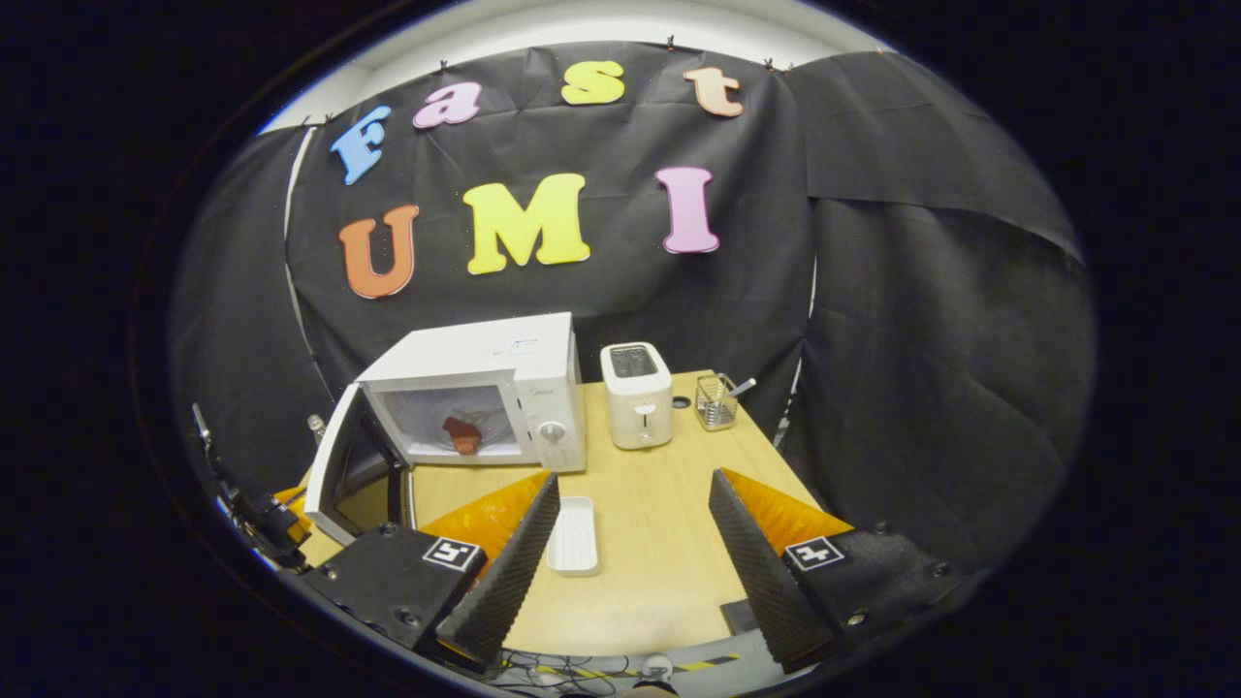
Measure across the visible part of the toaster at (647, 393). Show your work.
Physical size ≈ 12.1 cm
Edge pixels: (607, 399), (671, 390)
Size in pixels = √((671 - 607)² + (399 - 390)²) = 65 px
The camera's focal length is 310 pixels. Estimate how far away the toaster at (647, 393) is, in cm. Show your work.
Distance = focal length · physical size / size in pixels = 310 · 12.1 / 65 = 57.7 cm
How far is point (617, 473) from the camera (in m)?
0.554
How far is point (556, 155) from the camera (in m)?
0.704
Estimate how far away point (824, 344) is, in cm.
90.9
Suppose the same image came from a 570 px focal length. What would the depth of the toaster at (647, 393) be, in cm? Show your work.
Distance = focal length · physical size / size in pixels = 570 · 12.1 / 65 = 106.1 cm
